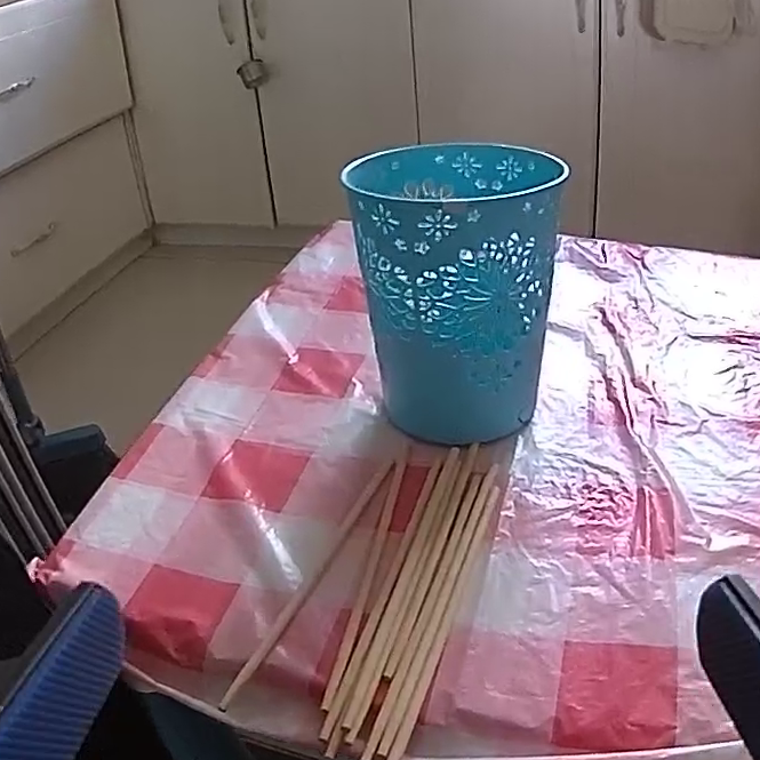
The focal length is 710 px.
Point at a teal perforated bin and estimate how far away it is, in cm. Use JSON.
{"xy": [452, 223], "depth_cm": 32.2}
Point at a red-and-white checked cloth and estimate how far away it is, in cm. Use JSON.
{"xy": [705, 434], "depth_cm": 39.9}
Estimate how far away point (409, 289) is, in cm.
35.1
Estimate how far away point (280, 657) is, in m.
0.292
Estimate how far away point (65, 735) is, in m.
0.084
